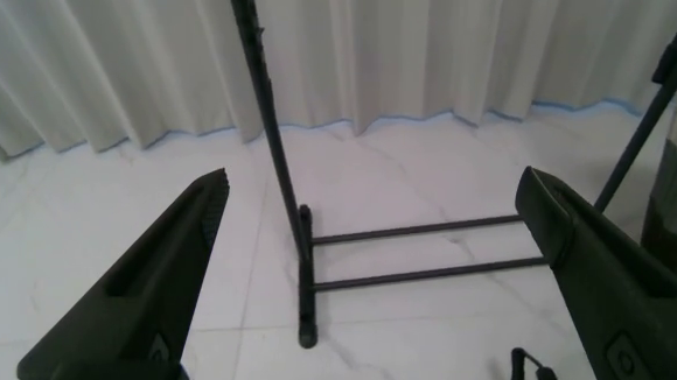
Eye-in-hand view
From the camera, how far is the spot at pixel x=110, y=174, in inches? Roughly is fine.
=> 53 in
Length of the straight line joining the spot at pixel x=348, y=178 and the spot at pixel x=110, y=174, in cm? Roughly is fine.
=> 85 cm
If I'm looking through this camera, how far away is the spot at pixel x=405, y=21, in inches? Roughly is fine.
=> 48 in
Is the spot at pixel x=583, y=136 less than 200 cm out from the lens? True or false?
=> True
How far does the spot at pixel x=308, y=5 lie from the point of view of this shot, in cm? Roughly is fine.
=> 117 cm
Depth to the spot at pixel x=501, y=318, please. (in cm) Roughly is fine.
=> 84 cm
